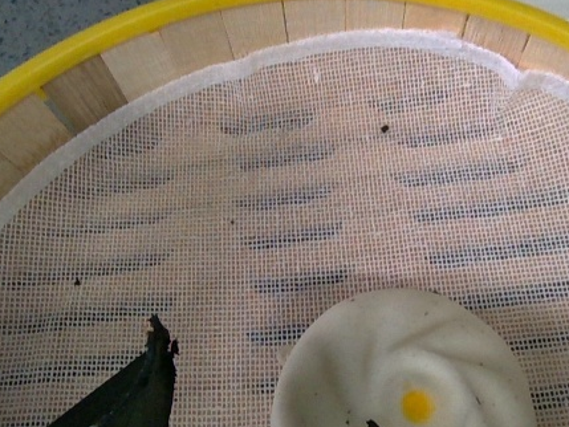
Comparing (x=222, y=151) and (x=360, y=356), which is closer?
(x=360, y=356)

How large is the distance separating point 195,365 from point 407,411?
63mm

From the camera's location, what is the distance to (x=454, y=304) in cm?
11.2

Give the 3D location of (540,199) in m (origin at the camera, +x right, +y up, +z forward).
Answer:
(0.074, 0.004, 0.147)

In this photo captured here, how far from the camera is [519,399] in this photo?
0.325 feet

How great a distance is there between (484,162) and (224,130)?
80 mm

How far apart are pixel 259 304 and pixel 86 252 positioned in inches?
2.06

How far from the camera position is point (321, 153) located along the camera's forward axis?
0.163 meters

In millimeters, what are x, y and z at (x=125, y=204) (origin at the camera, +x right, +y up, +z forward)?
(-46, 2, 161)

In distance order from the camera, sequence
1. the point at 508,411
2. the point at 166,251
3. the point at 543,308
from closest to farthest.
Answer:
the point at 508,411 → the point at 543,308 → the point at 166,251

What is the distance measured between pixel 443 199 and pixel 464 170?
0.46 inches

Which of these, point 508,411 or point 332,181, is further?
point 332,181

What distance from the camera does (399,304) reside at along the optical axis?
109 mm

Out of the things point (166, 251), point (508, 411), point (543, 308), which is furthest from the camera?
point (166, 251)

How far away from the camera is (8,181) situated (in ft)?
0.492

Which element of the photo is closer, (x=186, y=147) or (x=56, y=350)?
(x=56, y=350)

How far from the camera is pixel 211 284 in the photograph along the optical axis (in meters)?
0.148

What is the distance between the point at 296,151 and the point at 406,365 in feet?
0.275

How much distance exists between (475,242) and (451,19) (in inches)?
2.43

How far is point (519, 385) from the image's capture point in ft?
0.333

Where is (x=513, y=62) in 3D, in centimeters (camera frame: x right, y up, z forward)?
(6.4, 4.2, 14.5)

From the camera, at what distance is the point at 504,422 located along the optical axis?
0.096 meters

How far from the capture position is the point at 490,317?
0.440 feet
